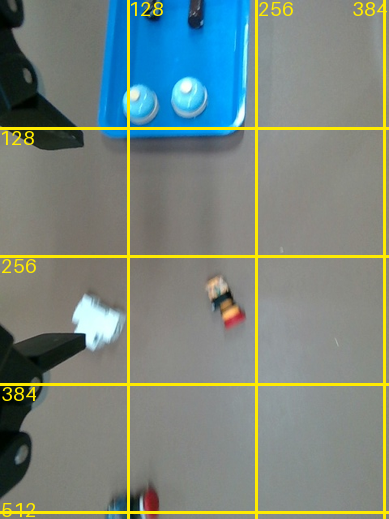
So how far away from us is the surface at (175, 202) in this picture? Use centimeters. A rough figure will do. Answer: 55 centimetres.
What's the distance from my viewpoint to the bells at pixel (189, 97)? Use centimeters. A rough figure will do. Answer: 53 centimetres.
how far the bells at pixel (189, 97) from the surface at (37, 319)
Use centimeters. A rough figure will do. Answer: 47 centimetres.
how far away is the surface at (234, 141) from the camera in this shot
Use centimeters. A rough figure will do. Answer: 55 centimetres.
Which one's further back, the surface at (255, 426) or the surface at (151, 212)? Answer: The surface at (151, 212).
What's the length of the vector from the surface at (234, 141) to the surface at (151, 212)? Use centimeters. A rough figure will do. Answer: 19 centimetres.
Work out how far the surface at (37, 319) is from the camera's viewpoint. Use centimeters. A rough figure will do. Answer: 56 centimetres.
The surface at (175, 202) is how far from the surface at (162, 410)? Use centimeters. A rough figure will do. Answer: 35 centimetres.
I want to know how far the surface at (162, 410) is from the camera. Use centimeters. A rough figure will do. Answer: 51 centimetres.
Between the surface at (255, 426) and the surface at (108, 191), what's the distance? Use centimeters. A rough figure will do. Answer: 47 centimetres.
